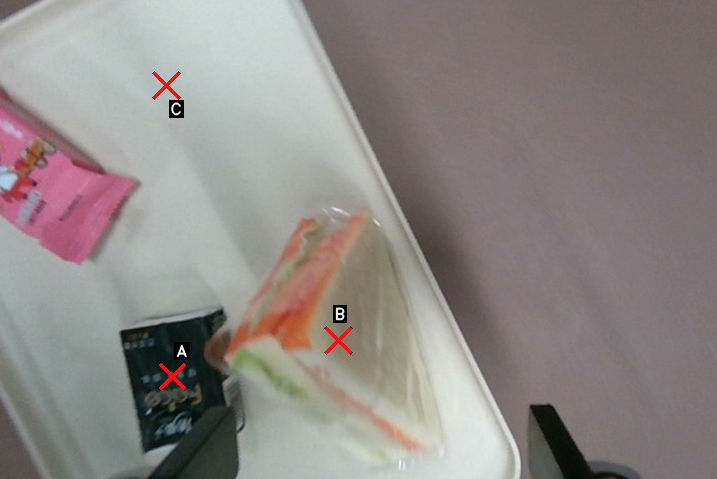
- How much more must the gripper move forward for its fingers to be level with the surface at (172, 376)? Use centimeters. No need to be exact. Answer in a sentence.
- Depth-wise, along the approach, the surface at (172, 376) lies in front of the fingers by 11 centimeters.
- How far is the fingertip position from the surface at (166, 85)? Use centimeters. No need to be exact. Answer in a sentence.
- The separation between the fingertips and the surface at (166, 85) measures 24 centimeters.
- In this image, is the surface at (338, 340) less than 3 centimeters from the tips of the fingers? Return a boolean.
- false
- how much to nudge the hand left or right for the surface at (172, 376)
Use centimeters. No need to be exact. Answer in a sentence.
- The lateral offset of the surface at (172, 376) from the gripper fingertips is 13 centimeters to the left.
